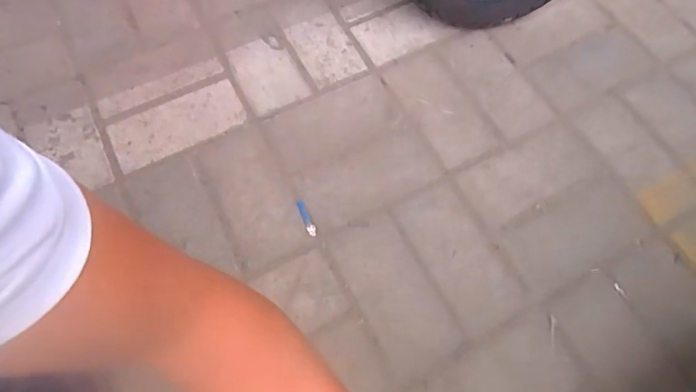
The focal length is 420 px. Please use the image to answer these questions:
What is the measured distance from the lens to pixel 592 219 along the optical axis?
1.814ft

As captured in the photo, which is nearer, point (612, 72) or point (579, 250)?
point (579, 250)

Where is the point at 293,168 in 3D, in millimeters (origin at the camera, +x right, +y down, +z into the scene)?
(-75, -38, 580)

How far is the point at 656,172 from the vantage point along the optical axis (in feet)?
1.867

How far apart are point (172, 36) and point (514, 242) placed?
0.594m

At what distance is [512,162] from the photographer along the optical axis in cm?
58.3

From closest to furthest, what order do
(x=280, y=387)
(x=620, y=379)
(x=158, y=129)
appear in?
(x=280, y=387)
(x=620, y=379)
(x=158, y=129)

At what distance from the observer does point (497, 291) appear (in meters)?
0.525

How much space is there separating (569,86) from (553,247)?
0.250m

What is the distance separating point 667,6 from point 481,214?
47.5 cm

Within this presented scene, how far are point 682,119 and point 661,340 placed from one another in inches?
12.71

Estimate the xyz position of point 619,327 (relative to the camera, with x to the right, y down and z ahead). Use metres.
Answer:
(0.321, 0.155, 0.499)

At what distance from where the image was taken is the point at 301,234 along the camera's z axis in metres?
0.545

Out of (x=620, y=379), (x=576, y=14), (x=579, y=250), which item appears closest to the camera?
(x=620, y=379)

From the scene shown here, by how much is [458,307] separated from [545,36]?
446 millimetres

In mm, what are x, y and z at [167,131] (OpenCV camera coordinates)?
(-259, -92, 606)

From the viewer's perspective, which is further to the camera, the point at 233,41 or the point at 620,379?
the point at 233,41

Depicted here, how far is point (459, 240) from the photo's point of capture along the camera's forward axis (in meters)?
0.546

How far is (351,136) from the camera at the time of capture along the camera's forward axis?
602 mm

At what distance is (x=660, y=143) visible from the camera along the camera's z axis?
1.921 feet

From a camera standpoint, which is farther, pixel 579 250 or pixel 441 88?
pixel 441 88

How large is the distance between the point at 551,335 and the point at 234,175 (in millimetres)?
442

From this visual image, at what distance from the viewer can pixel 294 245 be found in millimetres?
538
